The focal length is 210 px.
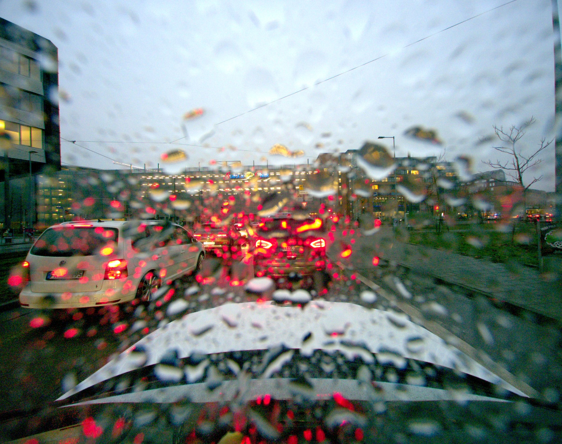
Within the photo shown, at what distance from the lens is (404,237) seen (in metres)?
14.2

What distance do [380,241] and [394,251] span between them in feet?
11.7

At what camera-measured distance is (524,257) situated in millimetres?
6598

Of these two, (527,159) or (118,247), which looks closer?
(118,247)

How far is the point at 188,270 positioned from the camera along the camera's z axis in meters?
5.72

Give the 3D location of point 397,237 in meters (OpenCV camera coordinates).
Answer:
(7.37, 1.11, 13.76)

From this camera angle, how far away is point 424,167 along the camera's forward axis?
15710mm

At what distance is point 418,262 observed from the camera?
6.92 meters

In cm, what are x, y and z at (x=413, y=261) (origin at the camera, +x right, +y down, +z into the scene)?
(434, 136, 708)

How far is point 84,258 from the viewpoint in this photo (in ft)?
11.0

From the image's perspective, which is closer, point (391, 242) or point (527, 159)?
point (527, 159)

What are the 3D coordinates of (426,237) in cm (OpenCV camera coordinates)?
(910, 109, 1354)

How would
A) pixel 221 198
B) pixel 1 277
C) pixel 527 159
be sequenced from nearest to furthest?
pixel 1 277, pixel 527 159, pixel 221 198

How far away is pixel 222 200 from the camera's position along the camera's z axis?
25714mm

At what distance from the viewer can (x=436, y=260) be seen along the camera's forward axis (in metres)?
7.00

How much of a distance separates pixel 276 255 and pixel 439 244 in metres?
9.08

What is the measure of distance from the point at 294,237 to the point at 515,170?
992 cm

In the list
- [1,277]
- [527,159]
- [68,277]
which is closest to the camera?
[68,277]

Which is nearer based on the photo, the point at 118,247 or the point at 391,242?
the point at 118,247

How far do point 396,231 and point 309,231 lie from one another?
18.1 m

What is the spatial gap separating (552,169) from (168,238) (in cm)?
933

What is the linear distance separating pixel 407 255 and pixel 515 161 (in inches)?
233

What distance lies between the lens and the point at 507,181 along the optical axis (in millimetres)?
8596
